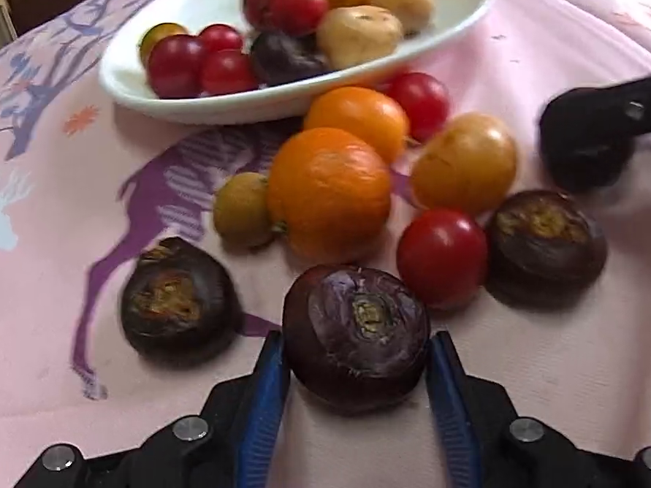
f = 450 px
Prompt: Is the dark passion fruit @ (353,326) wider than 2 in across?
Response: no

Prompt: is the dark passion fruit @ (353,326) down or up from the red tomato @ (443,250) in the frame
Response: down

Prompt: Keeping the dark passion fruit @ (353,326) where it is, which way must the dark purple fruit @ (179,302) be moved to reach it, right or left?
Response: right

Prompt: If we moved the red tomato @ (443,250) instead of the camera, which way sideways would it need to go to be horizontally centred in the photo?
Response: left

